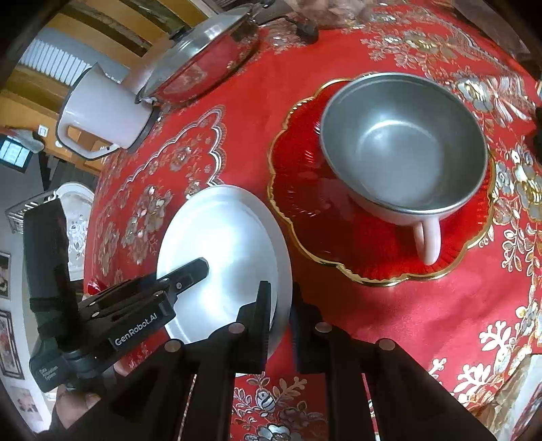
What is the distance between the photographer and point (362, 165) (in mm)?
130

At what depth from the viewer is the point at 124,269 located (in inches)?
11.43

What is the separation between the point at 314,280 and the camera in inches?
5.64

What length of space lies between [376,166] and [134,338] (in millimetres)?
184

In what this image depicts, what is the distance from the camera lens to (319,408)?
11.5 centimetres

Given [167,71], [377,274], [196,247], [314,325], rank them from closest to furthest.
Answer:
[314,325] → [377,274] → [196,247] → [167,71]

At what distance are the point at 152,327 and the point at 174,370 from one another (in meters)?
0.06

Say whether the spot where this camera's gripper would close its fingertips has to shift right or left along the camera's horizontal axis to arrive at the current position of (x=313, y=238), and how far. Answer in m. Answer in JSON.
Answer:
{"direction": "right", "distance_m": 0.022}

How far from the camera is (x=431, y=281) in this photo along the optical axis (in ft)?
0.34

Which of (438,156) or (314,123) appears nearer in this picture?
(438,156)

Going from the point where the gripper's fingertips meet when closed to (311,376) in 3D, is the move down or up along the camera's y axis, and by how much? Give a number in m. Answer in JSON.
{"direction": "down", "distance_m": 0.069}

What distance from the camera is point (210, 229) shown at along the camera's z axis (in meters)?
0.16

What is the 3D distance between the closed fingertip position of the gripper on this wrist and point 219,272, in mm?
63

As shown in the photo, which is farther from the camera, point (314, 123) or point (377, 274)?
point (314, 123)

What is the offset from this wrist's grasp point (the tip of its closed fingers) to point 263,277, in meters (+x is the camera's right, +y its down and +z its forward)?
(-0.011, -0.004, 0.020)

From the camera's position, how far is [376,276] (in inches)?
4.02

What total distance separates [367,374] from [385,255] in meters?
0.07

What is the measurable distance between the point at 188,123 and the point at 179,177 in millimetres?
105

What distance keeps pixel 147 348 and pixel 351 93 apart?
36.8 centimetres

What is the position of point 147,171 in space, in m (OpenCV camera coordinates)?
(-0.236, -0.114, 0.317)

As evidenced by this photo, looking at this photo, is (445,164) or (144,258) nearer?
(445,164)

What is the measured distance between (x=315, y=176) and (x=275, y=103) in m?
0.12

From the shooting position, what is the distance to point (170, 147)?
290 mm

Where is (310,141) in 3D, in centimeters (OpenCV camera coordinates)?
(2.7, -7.2, 15.2)

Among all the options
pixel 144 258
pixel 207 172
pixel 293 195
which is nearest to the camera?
pixel 293 195

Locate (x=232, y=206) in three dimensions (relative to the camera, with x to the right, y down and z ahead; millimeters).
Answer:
(-31, -19, 145)

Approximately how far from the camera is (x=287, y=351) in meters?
0.14
